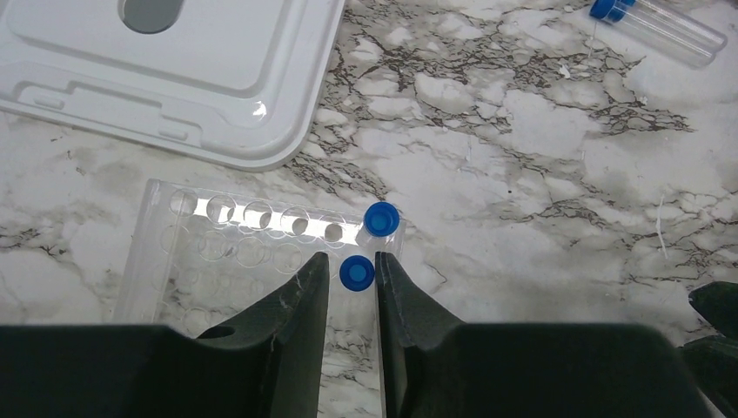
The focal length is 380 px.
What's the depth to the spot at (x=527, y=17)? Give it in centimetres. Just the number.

25.1

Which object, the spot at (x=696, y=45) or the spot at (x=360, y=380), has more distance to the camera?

spot at (x=696, y=45)

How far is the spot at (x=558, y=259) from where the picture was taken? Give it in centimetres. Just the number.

22.8

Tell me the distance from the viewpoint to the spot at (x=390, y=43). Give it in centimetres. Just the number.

24.4

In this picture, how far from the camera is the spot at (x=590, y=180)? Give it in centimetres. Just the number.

23.6

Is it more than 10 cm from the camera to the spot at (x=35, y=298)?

yes

